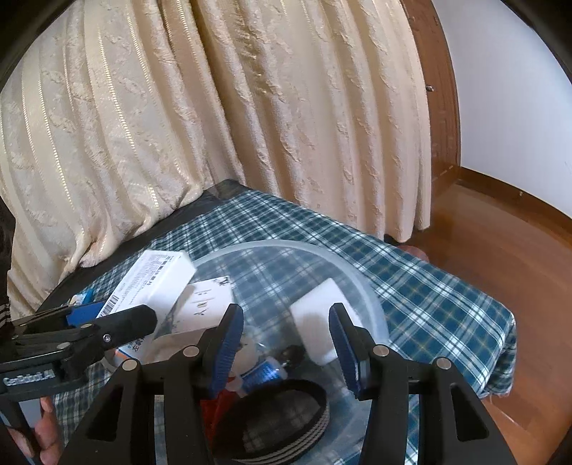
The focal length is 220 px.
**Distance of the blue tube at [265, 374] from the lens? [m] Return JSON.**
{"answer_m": 0.129}

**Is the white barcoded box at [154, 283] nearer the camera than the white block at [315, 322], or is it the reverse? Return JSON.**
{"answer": "white barcoded box"}

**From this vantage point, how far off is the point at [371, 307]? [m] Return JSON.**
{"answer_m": 0.136}

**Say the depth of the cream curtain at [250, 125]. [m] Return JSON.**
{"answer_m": 0.503}

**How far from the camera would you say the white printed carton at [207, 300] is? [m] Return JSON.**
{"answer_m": 0.189}

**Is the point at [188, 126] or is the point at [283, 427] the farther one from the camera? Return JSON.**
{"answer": "point at [188, 126]"}

